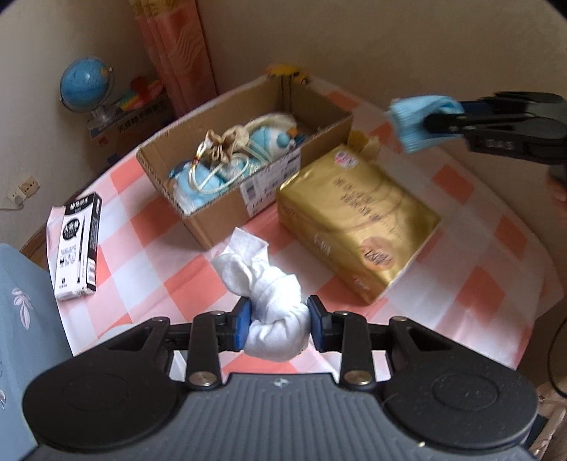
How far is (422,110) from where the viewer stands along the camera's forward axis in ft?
0.621

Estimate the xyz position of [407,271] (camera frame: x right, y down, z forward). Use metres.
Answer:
(0.133, 0.034, 0.253)

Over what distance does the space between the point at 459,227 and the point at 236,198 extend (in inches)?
10.33

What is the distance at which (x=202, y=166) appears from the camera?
0.281m

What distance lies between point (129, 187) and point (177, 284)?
0.594 ft

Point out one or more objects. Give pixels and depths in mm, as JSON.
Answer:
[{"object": "knotted white sock", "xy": [265, 294], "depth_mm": 140}, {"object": "beige drawstring pouch", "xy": [225, 143], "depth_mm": 269}, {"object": "open cardboard box", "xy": [226, 205], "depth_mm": 242}, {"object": "gold tissue pack", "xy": [354, 220], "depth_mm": 216}]

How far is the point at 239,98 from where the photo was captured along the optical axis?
1.024ft

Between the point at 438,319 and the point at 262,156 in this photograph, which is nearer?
the point at 438,319

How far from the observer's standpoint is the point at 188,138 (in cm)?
30.4

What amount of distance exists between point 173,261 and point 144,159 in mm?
130

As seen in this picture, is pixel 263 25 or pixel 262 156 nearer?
pixel 262 156

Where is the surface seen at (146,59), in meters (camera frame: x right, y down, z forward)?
(-0.573, -0.765, 0.823)

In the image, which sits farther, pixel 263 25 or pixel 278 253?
pixel 263 25

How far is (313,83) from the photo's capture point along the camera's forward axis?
42.7 cm

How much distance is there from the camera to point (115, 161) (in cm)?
85.2

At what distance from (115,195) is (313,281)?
0.307m

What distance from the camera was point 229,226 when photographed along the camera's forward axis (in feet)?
0.882

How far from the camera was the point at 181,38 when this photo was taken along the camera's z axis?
1.843ft
